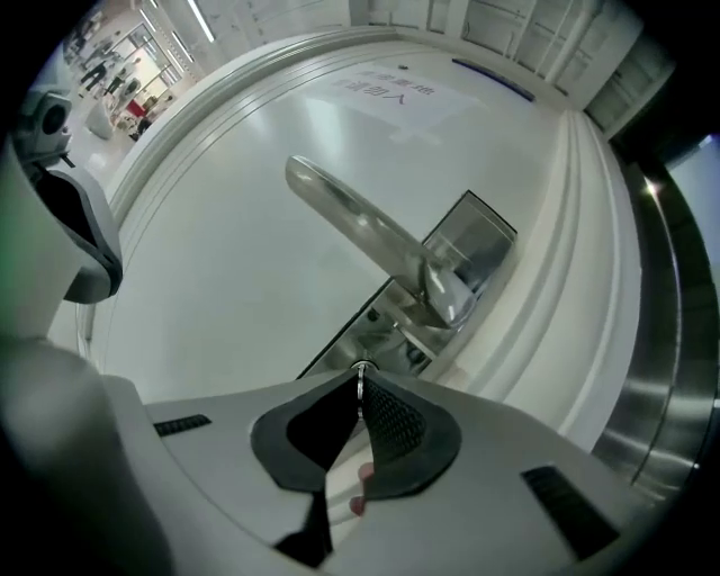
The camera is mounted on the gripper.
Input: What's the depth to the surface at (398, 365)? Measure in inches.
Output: The surface at (398, 365) sits about 4.5 inches away.
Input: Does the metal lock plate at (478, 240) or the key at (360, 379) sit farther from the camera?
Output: That would be the metal lock plate.
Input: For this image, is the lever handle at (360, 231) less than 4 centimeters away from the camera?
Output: Nope.
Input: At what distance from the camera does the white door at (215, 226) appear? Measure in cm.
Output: 16.2 centimeters.
